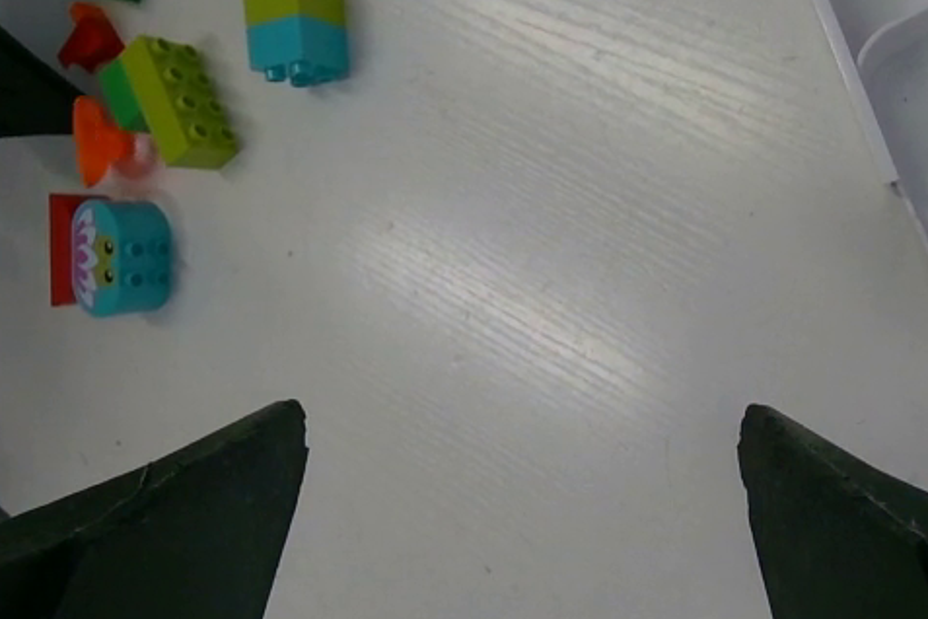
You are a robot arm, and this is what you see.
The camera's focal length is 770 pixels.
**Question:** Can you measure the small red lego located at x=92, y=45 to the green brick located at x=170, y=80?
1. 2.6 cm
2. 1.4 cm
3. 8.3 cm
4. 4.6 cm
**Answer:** 3

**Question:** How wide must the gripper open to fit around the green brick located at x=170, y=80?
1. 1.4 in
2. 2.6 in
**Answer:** 1

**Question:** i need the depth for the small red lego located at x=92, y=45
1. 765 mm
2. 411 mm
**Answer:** 2

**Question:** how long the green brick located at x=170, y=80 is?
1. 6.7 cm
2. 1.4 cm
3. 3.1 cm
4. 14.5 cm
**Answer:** 1

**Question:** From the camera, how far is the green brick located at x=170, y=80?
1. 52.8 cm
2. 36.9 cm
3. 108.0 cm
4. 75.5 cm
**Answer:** 2

